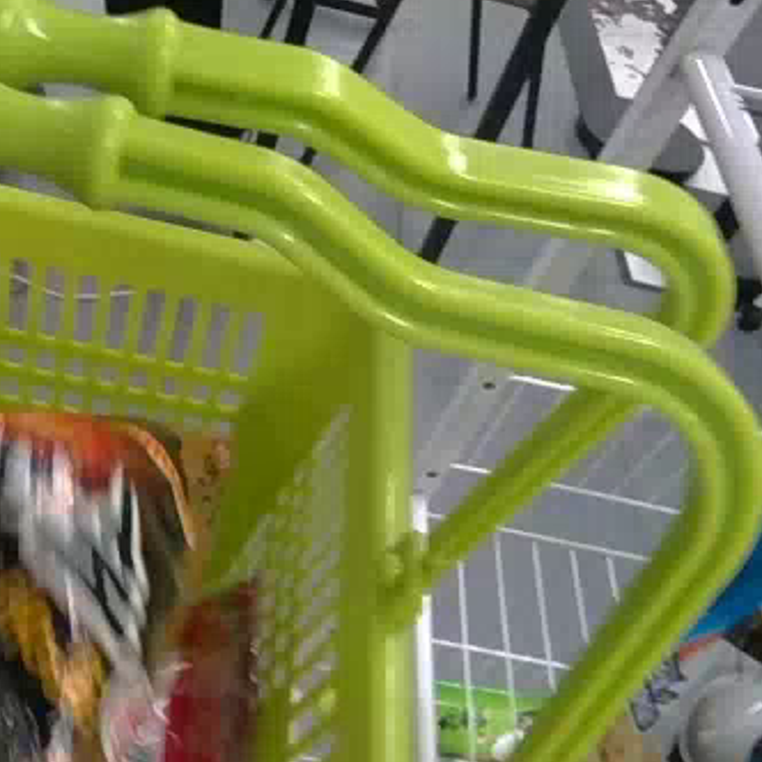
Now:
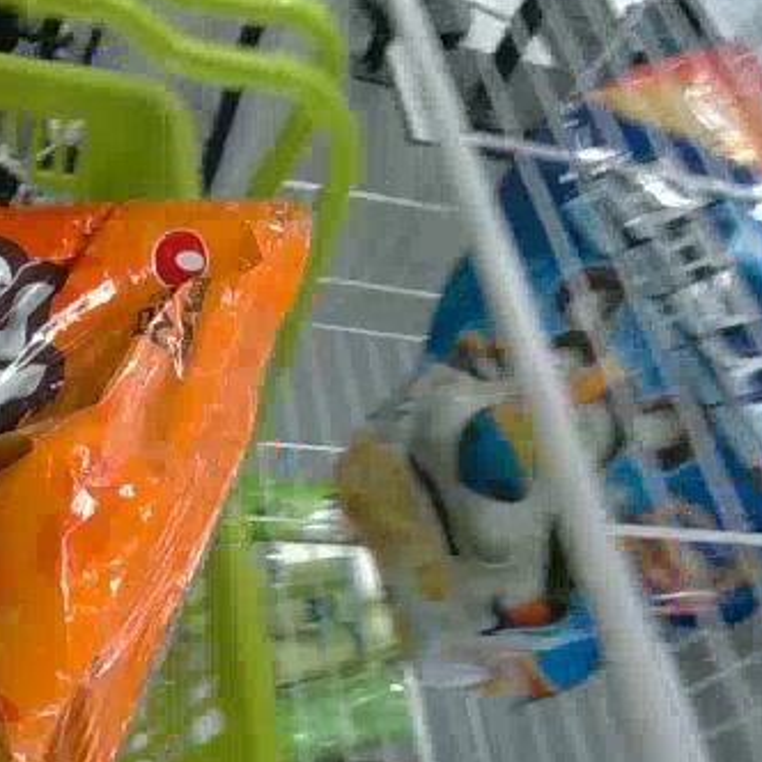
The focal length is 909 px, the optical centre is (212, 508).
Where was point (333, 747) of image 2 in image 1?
out of view
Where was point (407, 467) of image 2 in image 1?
out of view
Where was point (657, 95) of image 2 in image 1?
out of view
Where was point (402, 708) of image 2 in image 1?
out of view
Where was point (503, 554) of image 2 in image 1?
out of view
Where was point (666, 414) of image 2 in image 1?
out of view
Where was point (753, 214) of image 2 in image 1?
out of view
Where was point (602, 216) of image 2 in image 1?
out of view
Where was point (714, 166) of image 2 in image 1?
out of view
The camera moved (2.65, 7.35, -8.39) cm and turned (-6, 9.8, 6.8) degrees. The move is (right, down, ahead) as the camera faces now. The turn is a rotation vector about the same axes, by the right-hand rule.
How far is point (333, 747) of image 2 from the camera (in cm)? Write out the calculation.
Match in image 1: out of view, so can't triangulate
Depth ≈ 71.7 cm
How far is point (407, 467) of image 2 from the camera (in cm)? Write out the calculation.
Match in image 1: out of view, so can't triangulate
Depth ≈ 50.8 cm
